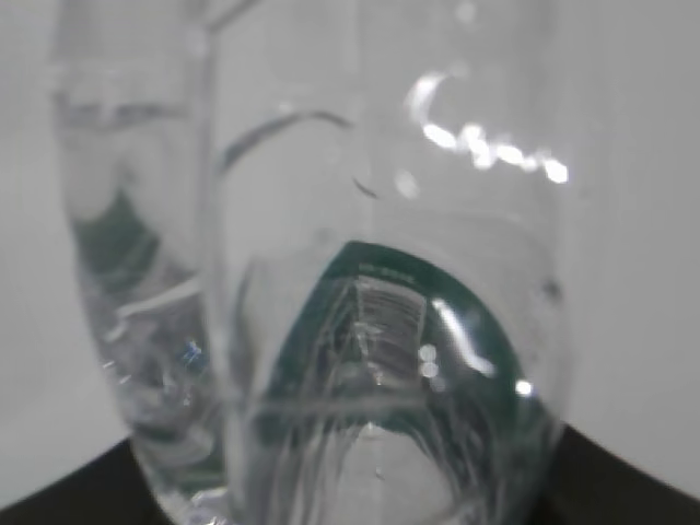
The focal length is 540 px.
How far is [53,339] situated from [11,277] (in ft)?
0.113

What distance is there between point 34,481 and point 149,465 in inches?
7.28

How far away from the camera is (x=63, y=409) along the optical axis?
22.9 cm

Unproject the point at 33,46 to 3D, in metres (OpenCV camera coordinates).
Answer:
(-0.120, -0.074, 0.204)

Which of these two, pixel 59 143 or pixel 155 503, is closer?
pixel 155 503

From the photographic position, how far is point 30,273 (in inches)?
8.07

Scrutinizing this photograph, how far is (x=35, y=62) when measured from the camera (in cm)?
20.5

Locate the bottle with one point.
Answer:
[361, 328]

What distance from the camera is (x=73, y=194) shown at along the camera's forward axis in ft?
0.732

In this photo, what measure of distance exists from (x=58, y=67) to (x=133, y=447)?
0.620ft

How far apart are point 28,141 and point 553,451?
209mm

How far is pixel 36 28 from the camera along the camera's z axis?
0.205 metres

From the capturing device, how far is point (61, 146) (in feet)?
0.718

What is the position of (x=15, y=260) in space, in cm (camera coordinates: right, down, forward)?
(-12.4, 0.7, 20.0)

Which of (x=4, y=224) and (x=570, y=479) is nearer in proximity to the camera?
(x=570, y=479)

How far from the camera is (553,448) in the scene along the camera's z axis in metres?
0.077

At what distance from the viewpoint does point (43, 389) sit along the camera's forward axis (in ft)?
0.710
